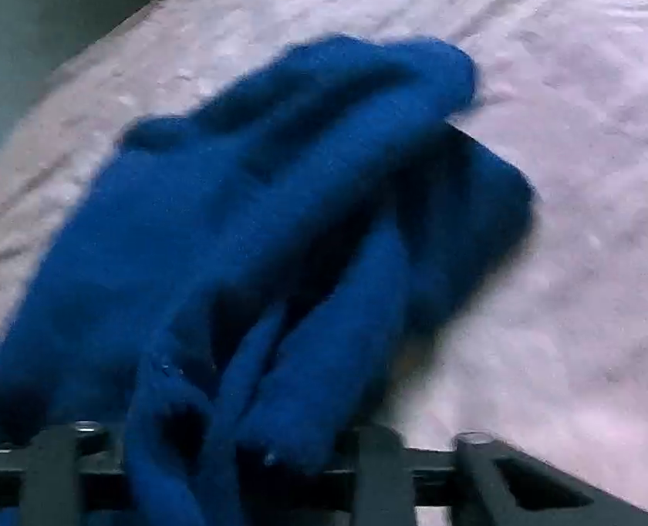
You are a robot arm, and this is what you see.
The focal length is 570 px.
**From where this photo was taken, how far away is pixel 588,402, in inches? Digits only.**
4.8

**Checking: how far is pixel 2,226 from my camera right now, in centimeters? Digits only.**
49.2

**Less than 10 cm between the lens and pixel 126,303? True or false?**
False

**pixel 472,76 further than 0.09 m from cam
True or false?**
True

